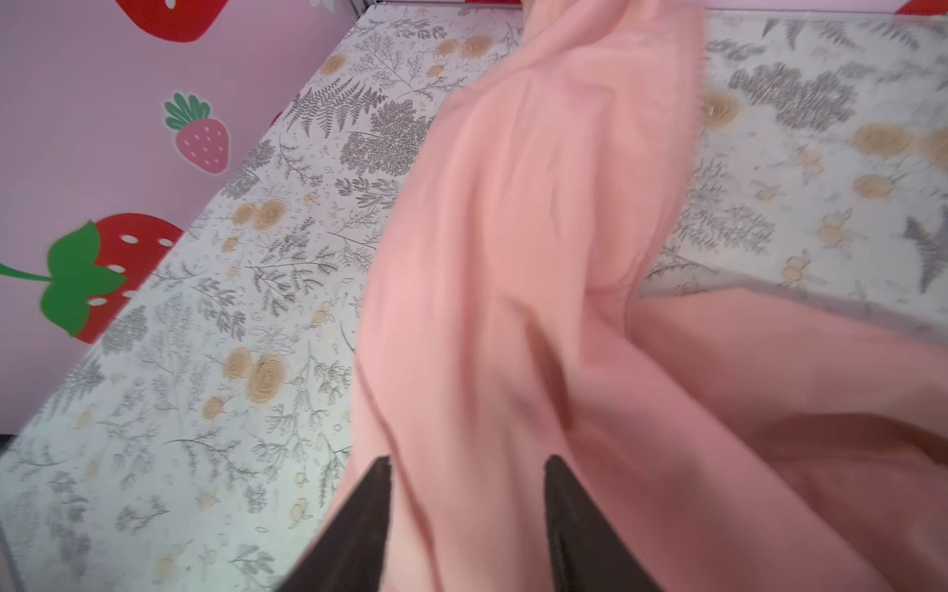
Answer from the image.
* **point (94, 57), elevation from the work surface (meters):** 0.131
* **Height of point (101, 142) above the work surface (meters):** 0.085
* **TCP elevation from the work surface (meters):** 0.134
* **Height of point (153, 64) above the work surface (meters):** 0.099
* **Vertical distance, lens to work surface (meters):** 0.237
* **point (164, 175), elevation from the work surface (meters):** 0.024
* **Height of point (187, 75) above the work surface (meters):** 0.073
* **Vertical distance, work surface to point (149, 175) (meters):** 0.035
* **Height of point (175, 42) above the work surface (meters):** 0.099
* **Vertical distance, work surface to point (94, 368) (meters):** 0.000
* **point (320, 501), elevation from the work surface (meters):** 0.000
